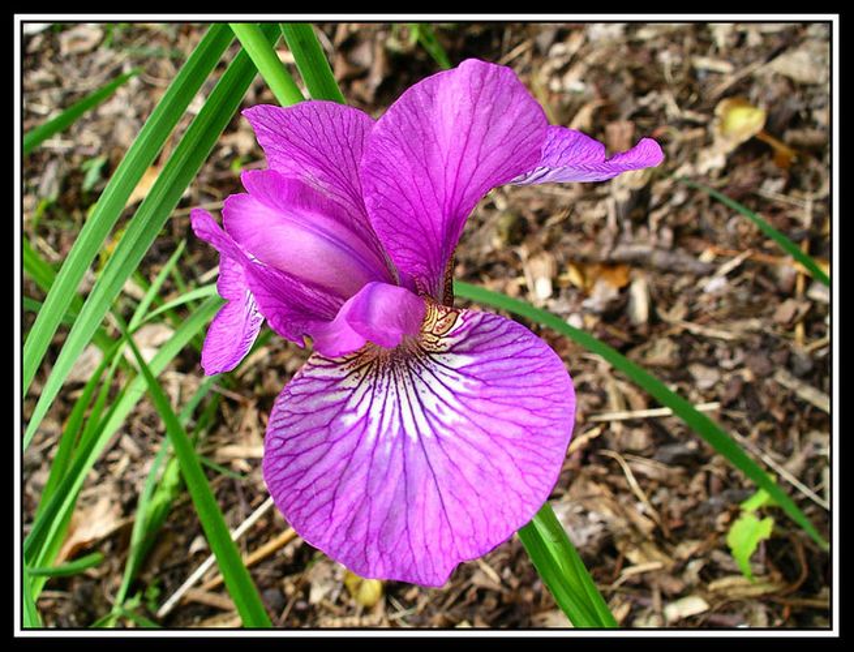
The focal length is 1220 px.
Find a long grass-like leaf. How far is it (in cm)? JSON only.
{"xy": [149, 221], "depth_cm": 27.0}
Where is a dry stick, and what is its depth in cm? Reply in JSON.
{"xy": [211, 560], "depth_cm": 37.5}
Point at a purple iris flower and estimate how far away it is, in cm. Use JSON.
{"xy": [391, 326], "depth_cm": 23.3}
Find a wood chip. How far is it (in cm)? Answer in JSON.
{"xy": [803, 390], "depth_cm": 37.6}
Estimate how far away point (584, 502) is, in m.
0.37
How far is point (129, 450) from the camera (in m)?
0.40
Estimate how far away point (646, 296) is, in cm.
39.8
